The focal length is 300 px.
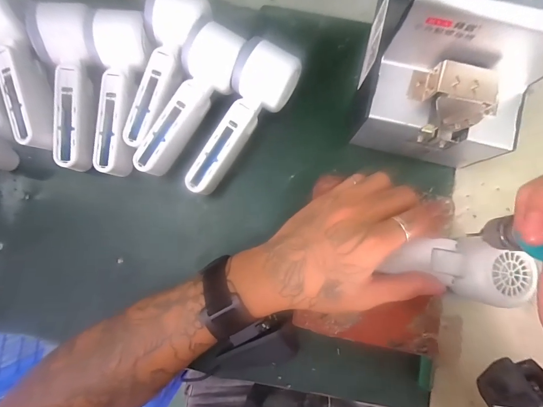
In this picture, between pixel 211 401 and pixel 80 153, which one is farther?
pixel 211 401

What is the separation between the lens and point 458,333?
305 mm

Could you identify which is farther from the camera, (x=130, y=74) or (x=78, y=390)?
(x=130, y=74)

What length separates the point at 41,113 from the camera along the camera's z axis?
0.307 m

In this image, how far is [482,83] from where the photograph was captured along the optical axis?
22.8 centimetres

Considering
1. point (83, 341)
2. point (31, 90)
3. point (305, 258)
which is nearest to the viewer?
point (305, 258)

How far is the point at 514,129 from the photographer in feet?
0.812

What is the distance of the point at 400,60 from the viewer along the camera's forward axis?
0.835 feet

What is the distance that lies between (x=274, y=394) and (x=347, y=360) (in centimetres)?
16.3

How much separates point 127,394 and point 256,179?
0.769 ft

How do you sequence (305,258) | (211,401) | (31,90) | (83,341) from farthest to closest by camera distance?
(211,401)
(31,90)
(83,341)
(305,258)

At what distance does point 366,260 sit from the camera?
21.9 centimetres

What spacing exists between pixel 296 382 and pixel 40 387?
0.222 metres

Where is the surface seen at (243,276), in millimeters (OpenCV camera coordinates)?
(-23, 60, 246)

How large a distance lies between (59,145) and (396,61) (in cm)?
32.3

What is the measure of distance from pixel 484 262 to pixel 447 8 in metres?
0.194

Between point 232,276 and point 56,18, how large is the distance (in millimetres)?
305

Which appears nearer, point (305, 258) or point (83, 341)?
point (305, 258)

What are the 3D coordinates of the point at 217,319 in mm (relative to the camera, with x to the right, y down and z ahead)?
(-43, 91, 238)

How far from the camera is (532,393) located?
0.182m

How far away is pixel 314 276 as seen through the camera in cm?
22.6

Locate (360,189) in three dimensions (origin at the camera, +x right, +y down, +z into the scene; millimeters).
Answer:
(73, -11, 248)

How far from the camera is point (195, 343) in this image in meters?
0.244
